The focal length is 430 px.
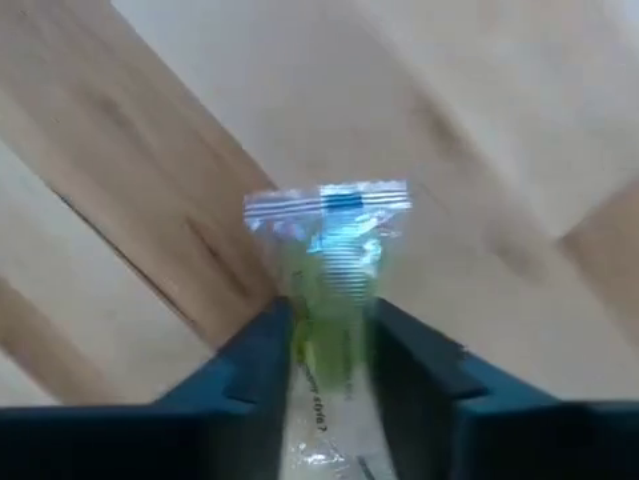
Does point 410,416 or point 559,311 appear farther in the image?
point 559,311

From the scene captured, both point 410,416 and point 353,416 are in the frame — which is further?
point 353,416

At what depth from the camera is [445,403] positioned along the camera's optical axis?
6.3 centimetres

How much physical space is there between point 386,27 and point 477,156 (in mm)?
40

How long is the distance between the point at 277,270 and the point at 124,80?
0.203ft

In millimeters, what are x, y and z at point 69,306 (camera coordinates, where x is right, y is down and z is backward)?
(-69, 18, -115)

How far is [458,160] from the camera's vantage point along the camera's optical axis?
0.373 feet

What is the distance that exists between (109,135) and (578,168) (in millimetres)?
122

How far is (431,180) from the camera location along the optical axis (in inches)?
4.50

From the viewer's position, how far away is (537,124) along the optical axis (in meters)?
0.113

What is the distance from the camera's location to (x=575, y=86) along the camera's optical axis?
0.368 ft

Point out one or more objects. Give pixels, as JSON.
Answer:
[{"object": "green clear-wrapped sweet", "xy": [328, 288]}]

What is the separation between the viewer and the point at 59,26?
0.103m

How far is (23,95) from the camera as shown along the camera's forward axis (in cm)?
10.5

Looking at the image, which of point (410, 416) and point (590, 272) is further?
point (590, 272)

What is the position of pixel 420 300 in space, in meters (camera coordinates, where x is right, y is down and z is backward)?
(0.027, 0.017, -0.120)

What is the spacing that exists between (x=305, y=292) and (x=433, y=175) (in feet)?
0.149

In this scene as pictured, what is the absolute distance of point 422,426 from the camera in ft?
0.234
